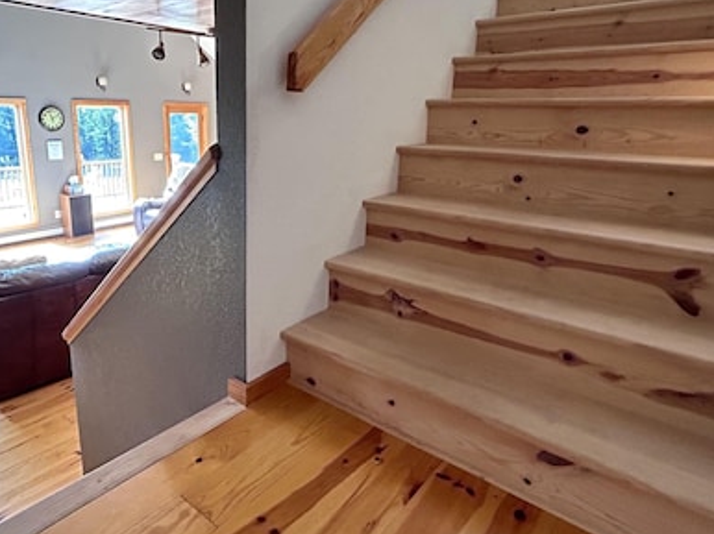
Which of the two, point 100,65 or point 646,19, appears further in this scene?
point 100,65

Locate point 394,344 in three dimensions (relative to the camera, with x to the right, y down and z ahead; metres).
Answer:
(0.10, 0.23, 1.53)

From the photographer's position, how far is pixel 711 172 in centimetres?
146

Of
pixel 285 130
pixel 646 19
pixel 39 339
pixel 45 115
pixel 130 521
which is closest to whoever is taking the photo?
pixel 130 521

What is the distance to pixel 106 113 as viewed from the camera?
7.24m

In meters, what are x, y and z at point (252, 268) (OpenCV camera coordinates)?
(-0.32, 0.00, 1.42)

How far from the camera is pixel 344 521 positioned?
3.72 feet

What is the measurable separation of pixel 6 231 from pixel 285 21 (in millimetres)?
7159

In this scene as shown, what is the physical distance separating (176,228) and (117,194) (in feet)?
23.7

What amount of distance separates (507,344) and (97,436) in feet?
6.36

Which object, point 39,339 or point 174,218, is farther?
point 39,339

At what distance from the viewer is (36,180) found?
651 cm

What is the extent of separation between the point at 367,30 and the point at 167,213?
94cm

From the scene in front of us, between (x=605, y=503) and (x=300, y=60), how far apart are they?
1280mm

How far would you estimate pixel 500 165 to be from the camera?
177cm

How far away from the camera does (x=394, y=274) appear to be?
5.22 ft

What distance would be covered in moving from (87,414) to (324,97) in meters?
1.90

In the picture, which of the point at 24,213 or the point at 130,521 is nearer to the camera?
the point at 130,521

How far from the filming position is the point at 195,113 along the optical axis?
857 cm

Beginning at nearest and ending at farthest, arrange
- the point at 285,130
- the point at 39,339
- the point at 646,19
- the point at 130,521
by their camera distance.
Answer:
the point at 130,521
the point at 285,130
the point at 646,19
the point at 39,339

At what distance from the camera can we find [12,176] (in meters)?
6.35

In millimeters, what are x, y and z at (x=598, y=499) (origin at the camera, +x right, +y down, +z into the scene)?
(505, 495, 1161)

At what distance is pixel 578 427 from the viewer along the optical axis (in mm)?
1238
